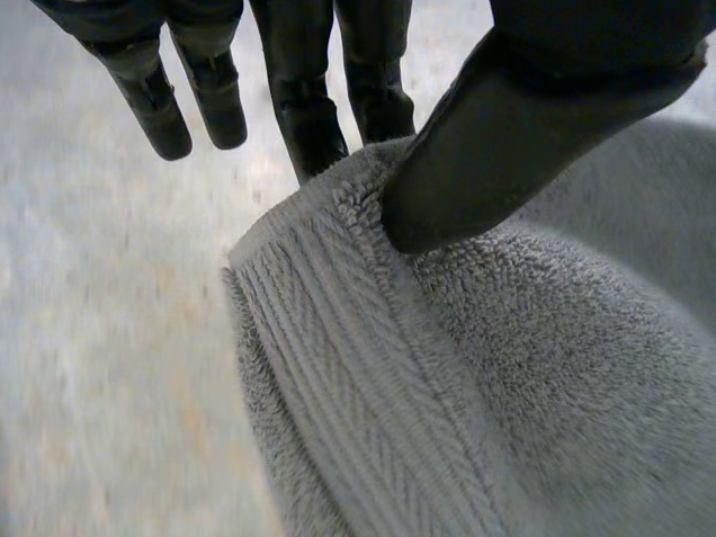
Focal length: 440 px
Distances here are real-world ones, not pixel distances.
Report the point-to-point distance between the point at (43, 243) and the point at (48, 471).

About 0.306 m.

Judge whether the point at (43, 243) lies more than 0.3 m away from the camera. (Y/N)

Y.

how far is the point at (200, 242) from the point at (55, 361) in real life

About 0.232 m.

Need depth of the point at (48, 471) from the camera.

About 0.489 m.

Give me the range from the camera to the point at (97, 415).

About 0.518 m.

